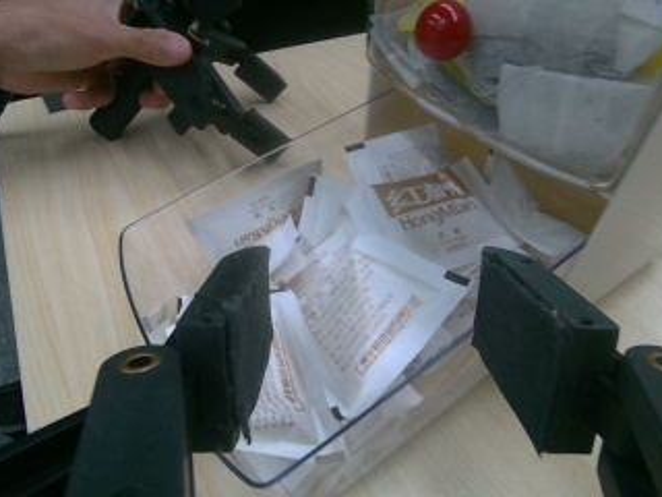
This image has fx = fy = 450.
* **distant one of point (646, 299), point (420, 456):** Point (646, 299)
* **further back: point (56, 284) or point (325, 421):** Point (56, 284)
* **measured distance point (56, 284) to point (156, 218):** 0.093 metres
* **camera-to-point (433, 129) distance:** 0.221 metres
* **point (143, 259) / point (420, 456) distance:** 0.141 metres
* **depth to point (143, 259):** 0.195 metres
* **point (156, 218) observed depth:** 0.185 metres
